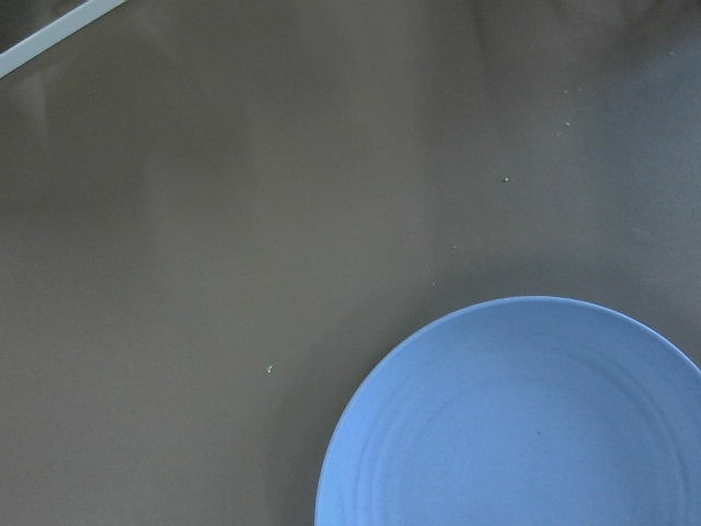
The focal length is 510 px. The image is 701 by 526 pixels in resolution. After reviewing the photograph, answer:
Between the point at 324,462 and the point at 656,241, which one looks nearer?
the point at 324,462

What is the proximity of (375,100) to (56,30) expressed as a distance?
0.189 meters

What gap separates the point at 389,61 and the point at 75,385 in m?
0.258

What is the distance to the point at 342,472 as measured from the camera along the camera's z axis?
0.268m

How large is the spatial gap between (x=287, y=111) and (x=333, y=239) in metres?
0.080

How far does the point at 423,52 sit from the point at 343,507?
260 millimetres

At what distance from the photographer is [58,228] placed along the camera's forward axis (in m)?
0.291

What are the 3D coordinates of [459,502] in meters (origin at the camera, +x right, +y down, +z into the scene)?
(0.059, 0.129, 0.277)

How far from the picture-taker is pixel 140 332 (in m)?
0.288

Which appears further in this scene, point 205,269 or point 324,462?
point 205,269

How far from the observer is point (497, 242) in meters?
0.294

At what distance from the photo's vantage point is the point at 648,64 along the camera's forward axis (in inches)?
11.91

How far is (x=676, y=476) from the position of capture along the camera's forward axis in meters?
0.274

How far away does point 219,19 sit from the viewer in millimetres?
300

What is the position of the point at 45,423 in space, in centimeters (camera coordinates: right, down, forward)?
(-17.1, 8.9, 28.3)

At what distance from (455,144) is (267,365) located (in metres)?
0.167

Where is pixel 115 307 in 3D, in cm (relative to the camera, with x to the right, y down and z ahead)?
(-13.3, 2.4, 28.8)

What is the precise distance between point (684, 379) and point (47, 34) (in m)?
0.405

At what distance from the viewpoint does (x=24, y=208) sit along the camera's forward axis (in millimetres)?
291

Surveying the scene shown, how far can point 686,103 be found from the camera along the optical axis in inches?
11.85
